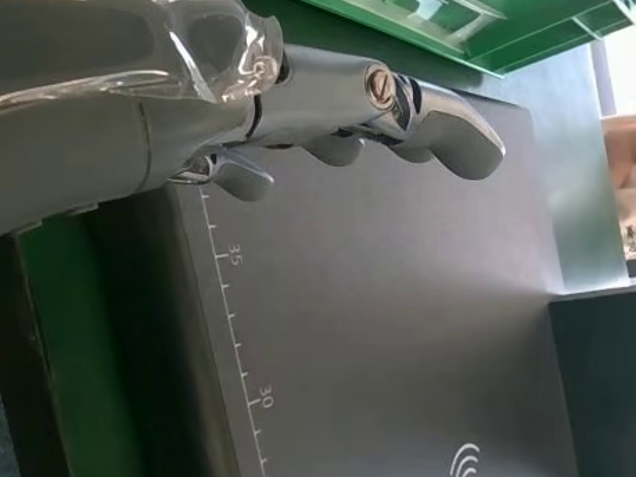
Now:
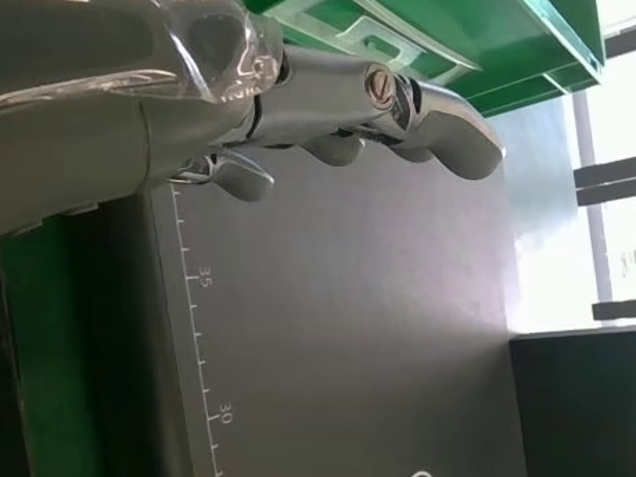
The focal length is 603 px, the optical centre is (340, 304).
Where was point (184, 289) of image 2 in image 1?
[215, 269]
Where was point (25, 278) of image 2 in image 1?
[48, 266]
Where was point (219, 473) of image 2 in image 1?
[264, 459]
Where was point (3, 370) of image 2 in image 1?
[33, 365]
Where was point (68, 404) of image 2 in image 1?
[102, 396]
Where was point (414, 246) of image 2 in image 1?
[447, 210]
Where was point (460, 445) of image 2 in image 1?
[505, 414]
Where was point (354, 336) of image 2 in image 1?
[391, 307]
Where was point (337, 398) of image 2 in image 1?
[378, 374]
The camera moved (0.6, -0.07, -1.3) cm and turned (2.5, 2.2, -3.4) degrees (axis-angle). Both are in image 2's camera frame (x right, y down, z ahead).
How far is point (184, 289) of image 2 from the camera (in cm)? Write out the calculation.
Match in image 1: (215, 269)
Lens distortion: small
With the camera's turn undone = (215, 269) rotated by (-2.5, -2.2, 3.4) degrees = (192, 287)
Shift in x = 192 − 184 = 8 px, too small to triangulate
Estimated depth ≈ 20.5 cm
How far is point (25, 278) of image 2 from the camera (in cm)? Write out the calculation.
Match in image 1: (48, 266)
Lens distortion: small
With the camera's turn undone = (48, 266) rotated by (-2.5, -2.2, 3.4) degrees = (22, 274)
Shift in y = 274 − 278 = -4 px, too small to triangulate
Estimated depth ≈ 19.4 cm
